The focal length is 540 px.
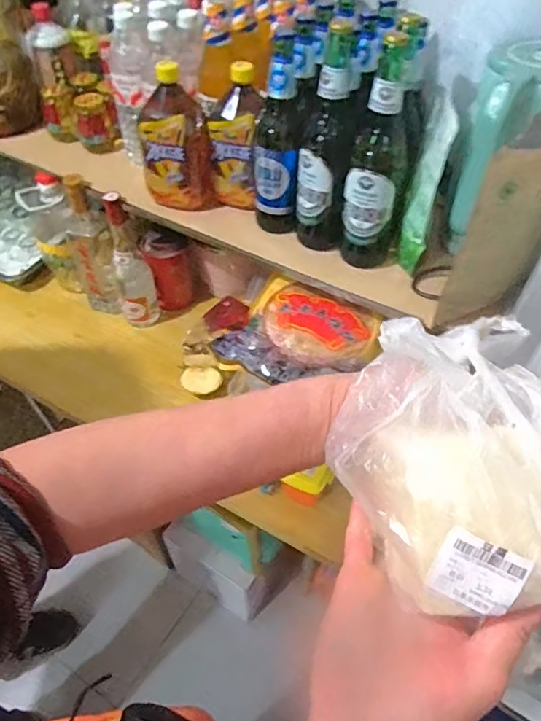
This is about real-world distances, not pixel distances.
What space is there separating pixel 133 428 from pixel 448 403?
202mm

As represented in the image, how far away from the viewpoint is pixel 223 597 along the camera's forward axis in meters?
1.407

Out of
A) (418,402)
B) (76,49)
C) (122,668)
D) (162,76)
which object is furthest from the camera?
(122,668)

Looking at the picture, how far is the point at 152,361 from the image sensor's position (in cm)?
109.1

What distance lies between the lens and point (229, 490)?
368mm

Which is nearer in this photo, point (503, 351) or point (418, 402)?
point (418, 402)

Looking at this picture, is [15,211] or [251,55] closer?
[251,55]

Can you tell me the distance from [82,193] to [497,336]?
77.4 centimetres

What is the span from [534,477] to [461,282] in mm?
422

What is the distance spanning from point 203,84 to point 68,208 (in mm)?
350

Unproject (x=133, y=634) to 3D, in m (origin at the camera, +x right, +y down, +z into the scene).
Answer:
(-0.365, 0.729, 1.390)

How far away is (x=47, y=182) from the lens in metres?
0.957

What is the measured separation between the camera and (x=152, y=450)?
34.9 cm

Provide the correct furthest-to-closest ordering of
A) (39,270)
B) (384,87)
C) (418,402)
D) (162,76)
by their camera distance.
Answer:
1. (39,270)
2. (162,76)
3. (384,87)
4. (418,402)

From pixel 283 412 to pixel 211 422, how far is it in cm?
4.9

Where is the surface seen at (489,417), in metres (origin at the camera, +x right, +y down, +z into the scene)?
(0.106, 0.028, 0.258)

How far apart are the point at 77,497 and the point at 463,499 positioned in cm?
22.9

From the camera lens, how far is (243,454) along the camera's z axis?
0.358 metres

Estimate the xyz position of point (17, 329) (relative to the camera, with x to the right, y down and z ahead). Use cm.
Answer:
(-50.5, -5.9, 108.1)

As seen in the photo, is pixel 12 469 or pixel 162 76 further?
pixel 162 76

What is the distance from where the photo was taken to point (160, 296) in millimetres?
1063

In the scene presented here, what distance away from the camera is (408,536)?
0.865ft

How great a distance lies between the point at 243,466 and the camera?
362 mm
